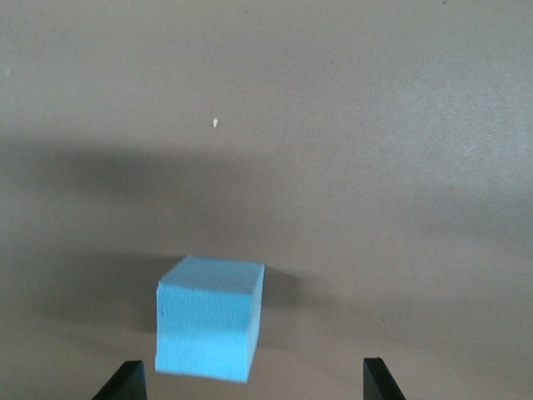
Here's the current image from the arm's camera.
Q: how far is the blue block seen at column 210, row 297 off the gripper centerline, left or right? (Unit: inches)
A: Left 1.1in.
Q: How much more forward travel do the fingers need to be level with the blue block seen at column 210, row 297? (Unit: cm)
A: 4.7cm.
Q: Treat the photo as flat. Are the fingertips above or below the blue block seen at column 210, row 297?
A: Below.
